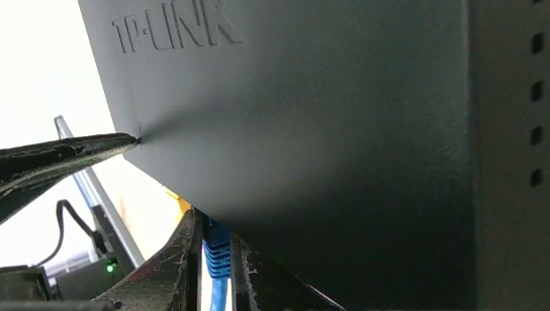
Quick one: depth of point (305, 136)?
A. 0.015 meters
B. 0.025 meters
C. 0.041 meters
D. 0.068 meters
D
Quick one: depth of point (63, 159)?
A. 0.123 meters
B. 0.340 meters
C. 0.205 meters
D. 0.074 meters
A
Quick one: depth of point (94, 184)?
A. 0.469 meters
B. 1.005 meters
A
